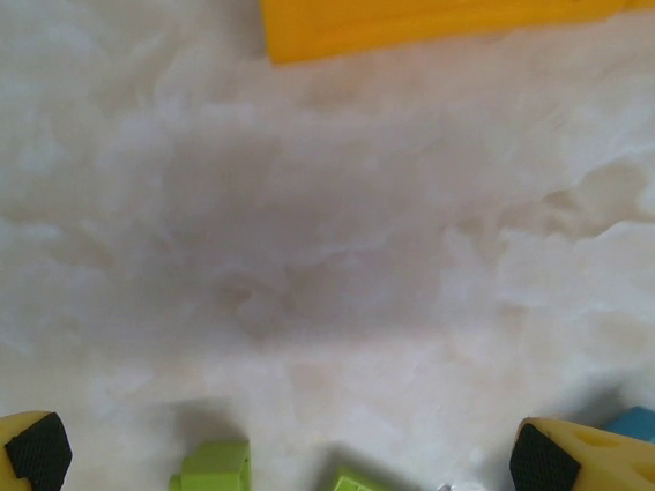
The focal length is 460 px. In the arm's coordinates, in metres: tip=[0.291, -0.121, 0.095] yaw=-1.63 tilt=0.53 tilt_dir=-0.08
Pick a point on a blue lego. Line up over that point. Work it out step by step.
Blue lego: at (640, 423)
Going straight down, the gripper lands at: (285, 376)
Gap right in the picture ≈ 0.127 m
Gap up in the picture ≈ -0.015 m
Picture right, in the arm's axes = (cos(yaw), sin(yaw)) = (cos(-1.63), sin(-1.63)) = (-0.059, -0.998)
Picture up, in the arm's axes = (-sin(yaw), cos(yaw)) = (0.998, -0.059)
Move = gap right · picture right + gap up · picture up = 0.127 · (-0.059, -0.998) + (-0.015) · (0.998, -0.059) = (-0.022, -0.126) m
Goal = tip + move = (0.291, -0.121) + (-0.022, -0.126) = (0.269, -0.247) m
Length of the move = √((-0.022)² + (-0.126)²) = 0.128 m
Lined up before the move (within 0.02 m)? 0.128 ≥ 0.02, so no
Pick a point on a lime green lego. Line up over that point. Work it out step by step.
Lime green lego: at (211, 488)
Going straight down, the gripper lands at: (285, 376)
Gap right in the picture ≈ -0.023 m
Gap up in the picture ≈ -0.031 m
Picture right, in the arm's axes = (cos(yaw), sin(yaw)) = (cos(-1.63), sin(-1.63)) = (-0.059, -0.998)
Picture up, in the arm's axes = (-sin(yaw), cos(yaw)) = (0.998, -0.059)
Move = gap right · picture right + gap up · picture up = -0.023 · (-0.059, -0.998) + (-0.031) · (0.998, -0.059) = (-0.030, 0.025) m
Goal = tip + move = (0.291, -0.121) + (-0.030, 0.025) = (0.261, -0.096) m
Length of the move = √((-0.030)² + 0.025²) = 0.039 m
Lined up before the move (within 0.02 m)? 0.039 ≥ 0.02, so no
